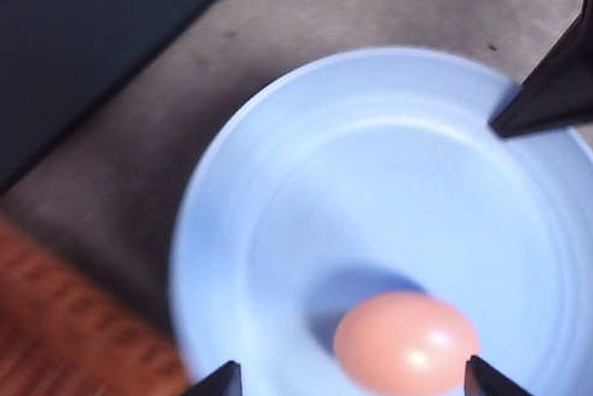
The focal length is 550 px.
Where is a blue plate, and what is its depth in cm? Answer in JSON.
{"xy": [361, 181], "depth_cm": 27.3}
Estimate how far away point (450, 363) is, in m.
0.219
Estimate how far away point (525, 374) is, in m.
0.257
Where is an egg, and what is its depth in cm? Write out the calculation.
Pixel: (403, 344)
Endpoints: (334, 345), (478, 345)
Size in the image = 478 - 334 = 144 px
Physical size ≈ 6.0 cm
Distance = focal length * physical size / size in the image = 550 * 6.0 / 144 = 22.9 cm
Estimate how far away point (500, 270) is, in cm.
27.2
